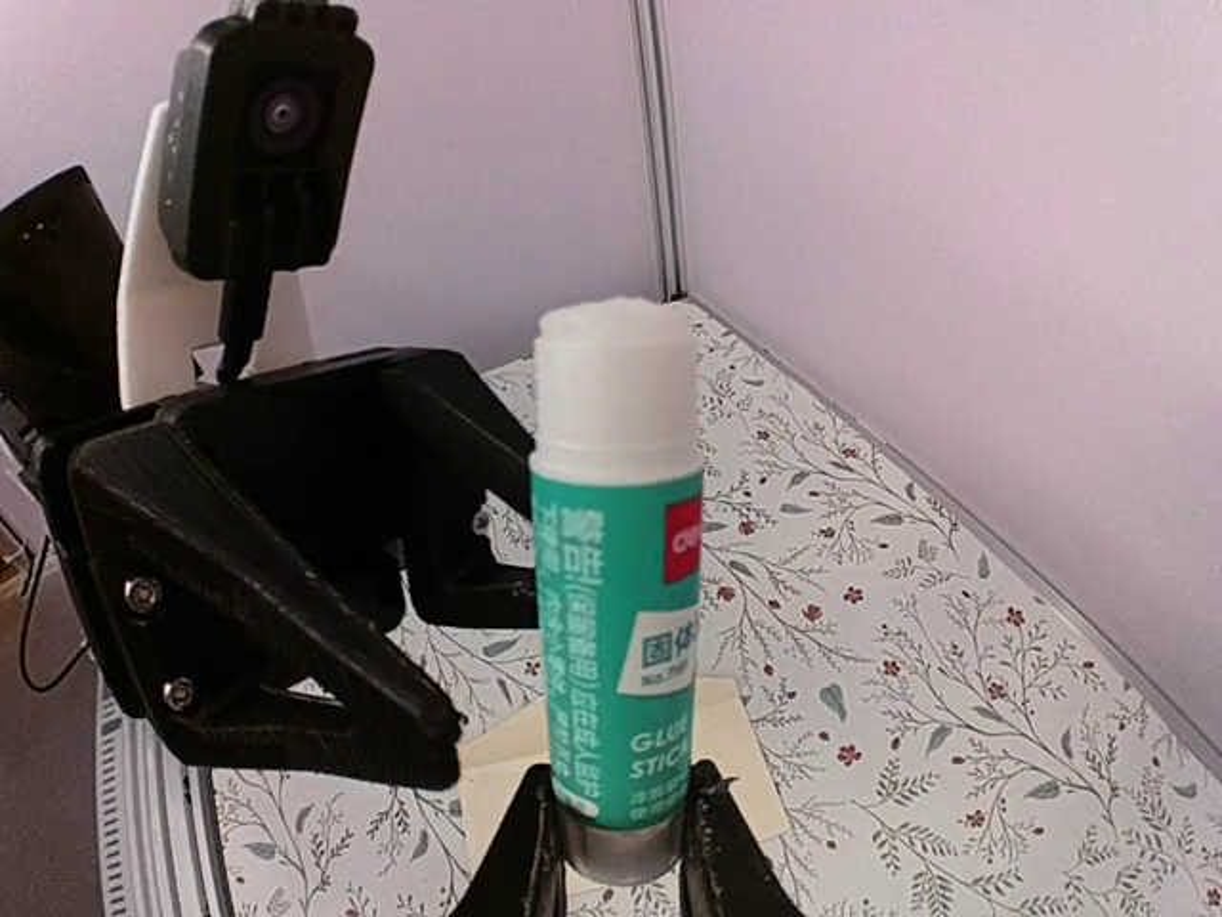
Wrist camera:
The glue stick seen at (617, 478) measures 1.8 centimeters across.
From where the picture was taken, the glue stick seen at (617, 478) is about 6.4 centimeters away.
